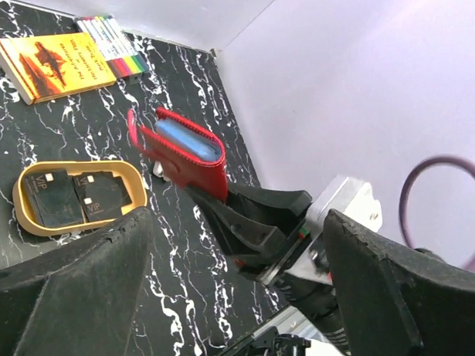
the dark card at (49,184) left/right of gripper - Left
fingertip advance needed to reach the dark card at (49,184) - 21.6 centimeters
